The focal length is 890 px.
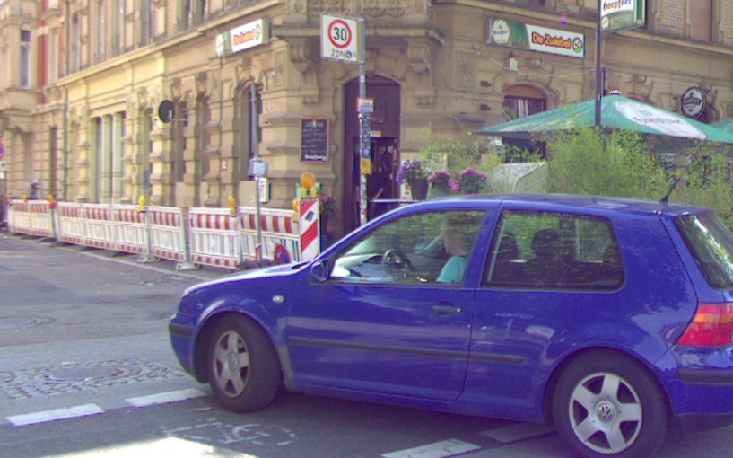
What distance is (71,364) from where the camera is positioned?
25.2ft

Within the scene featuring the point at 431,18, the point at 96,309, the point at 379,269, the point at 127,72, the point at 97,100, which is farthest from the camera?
the point at 97,100

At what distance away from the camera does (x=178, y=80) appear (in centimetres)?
2450

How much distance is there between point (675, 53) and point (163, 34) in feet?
44.8

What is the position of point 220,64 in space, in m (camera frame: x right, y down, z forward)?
(-3.28, -3.70, 21.59)

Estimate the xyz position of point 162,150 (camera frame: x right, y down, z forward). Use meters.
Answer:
(-5.35, -2.07, 25.58)

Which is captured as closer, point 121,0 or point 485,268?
point 485,268

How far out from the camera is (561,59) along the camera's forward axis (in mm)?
19006

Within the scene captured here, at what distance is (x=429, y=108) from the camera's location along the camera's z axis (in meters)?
17.7

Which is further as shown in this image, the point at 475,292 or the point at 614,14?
the point at 614,14

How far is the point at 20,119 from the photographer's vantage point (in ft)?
128

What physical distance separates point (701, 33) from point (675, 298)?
1948 cm

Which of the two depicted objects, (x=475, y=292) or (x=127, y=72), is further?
(x=127, y=72)

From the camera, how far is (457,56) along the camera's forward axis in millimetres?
17603

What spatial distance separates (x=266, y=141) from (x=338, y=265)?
14.1 meters

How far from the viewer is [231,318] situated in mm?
6016

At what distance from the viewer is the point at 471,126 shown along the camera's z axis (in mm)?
17858

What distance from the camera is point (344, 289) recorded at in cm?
553

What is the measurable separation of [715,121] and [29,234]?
1997 centimetres

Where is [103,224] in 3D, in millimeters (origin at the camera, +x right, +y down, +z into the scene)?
(-5727, -111, 21411)

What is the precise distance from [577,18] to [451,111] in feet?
12.5

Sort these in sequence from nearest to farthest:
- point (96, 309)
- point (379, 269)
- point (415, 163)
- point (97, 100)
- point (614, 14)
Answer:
point (379, 269)
point (96, 309)
point (614, 14)
point (415, 163)
point (97, 100)

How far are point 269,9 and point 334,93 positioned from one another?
2.26m
